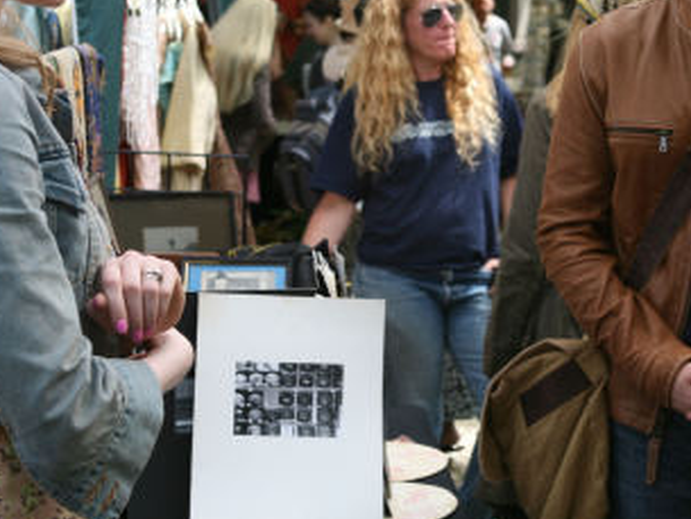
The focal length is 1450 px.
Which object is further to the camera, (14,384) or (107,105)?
(107,105)

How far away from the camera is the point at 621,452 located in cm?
280

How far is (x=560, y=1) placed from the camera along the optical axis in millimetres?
19793

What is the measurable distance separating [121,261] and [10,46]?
278 mm

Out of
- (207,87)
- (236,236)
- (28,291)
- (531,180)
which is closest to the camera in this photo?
(28,291)

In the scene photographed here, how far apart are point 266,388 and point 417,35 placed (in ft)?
7.97

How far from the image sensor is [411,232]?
4.96 m

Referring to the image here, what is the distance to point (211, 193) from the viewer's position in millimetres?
4574

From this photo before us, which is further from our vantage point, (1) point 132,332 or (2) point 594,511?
(2) point 594,511

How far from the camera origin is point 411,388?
4.85 meters

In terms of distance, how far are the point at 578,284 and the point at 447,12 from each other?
7.73 feet

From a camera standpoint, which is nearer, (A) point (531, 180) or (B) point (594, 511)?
(B) point (594, 511)

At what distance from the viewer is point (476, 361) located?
16.6ft

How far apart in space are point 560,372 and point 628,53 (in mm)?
655

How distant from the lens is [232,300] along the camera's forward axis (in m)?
2.78

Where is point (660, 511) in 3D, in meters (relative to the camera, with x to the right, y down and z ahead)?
(0.59, 0.47, 2.72)

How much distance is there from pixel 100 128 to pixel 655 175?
2509 mm

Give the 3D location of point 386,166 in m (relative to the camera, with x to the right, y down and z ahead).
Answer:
(0.14, -0.32, 4.96)

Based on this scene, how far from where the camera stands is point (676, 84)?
8.72 ft

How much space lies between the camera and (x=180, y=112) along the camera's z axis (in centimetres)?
705

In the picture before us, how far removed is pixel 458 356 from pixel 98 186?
1.59 meters

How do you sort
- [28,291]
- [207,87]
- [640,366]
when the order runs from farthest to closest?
[207,87], [640,366], [28,291]

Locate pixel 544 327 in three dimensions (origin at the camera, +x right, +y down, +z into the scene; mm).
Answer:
(546, 186, 3948)
